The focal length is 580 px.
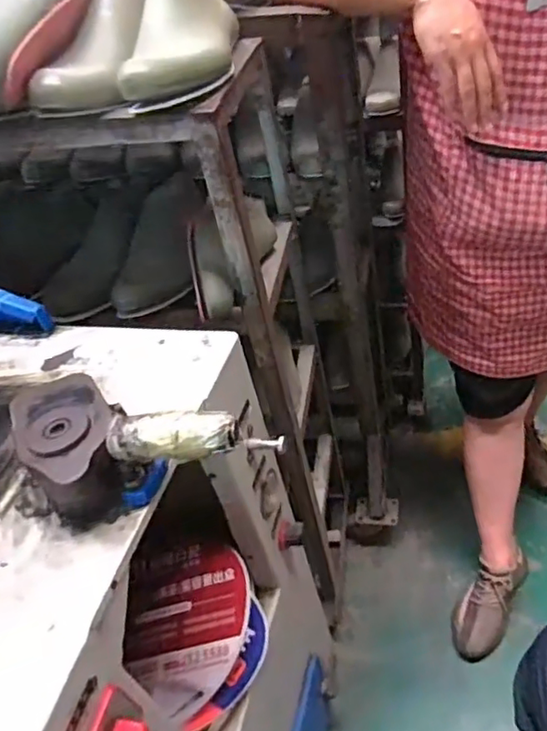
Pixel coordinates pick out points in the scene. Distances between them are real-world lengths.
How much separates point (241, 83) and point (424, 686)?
3.625 ft

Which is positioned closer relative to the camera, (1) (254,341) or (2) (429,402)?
(1) (254,341)

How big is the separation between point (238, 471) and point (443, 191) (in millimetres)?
514

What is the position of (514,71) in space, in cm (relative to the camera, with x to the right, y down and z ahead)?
(31.1, -37.9, 68.3)

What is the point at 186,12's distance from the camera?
1.993 feet

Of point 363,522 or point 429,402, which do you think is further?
point 429,402

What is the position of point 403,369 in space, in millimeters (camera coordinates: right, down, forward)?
(354, 6, 1494)

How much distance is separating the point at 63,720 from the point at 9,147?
33.22 inches

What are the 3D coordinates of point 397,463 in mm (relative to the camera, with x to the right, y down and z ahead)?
(354, 267, 1570)

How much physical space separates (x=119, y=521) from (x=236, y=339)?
21.9cm

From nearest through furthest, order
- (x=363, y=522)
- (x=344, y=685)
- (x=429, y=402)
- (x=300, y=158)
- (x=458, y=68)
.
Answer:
(x=458, y=68) < (x=300, y=158) < (x=344, y=685) < (x=363, y=522) < (x=429, y=402)

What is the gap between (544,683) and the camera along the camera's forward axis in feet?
2.029

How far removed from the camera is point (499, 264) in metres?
0.849

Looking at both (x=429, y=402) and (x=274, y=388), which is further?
(x=429, y=402)

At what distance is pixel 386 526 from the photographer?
130.4cm

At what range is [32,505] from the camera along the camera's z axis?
0.509 m

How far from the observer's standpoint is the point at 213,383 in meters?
0.575

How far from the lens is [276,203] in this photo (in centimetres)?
87.3

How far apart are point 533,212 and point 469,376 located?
0.374 metres

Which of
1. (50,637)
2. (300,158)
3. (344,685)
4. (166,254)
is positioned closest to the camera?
(50,637)

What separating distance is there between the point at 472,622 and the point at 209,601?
68.6cm

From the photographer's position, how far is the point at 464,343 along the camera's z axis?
0.984 meters

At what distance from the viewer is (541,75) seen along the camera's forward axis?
2.227 feet
